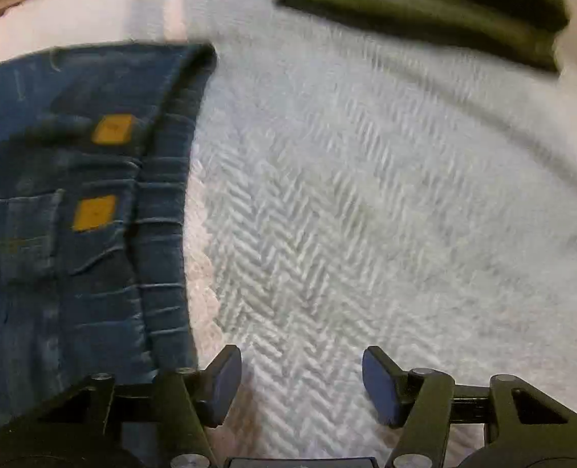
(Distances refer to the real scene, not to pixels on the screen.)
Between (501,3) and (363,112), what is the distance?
233 mm

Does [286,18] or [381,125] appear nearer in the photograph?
[381,125]

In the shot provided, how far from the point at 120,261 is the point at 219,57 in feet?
0.72

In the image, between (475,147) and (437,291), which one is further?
(475,147)

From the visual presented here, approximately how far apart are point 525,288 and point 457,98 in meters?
0.18

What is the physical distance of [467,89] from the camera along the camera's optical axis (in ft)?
0.98

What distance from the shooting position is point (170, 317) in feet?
0.61

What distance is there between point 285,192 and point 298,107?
0.08 metres

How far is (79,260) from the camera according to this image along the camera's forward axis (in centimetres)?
18.9

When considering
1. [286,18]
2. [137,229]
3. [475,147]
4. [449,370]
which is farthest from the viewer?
[286,18]

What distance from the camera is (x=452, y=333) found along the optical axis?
17.8cm

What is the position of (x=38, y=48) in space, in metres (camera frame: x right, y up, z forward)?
(-0.320, 0.244, 0.360)

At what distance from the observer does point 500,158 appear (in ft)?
0.82

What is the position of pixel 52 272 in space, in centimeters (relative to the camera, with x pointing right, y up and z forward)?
(-13.2, -1.9, 17.9)

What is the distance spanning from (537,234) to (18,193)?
13.71 inches

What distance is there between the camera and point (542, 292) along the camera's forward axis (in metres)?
0.19

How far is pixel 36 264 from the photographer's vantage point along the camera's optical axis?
177 millimetres

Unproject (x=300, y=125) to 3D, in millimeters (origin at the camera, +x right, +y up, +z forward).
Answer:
(8, 79, 264)

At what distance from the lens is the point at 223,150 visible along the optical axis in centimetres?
25.2

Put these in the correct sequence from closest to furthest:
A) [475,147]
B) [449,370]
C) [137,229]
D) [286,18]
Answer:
[449,370] < [137,229] < [475,147] < [286,18]

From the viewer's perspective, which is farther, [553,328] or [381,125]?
[381,125]

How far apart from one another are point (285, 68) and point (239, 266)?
0.19 m

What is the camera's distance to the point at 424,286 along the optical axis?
195 mm
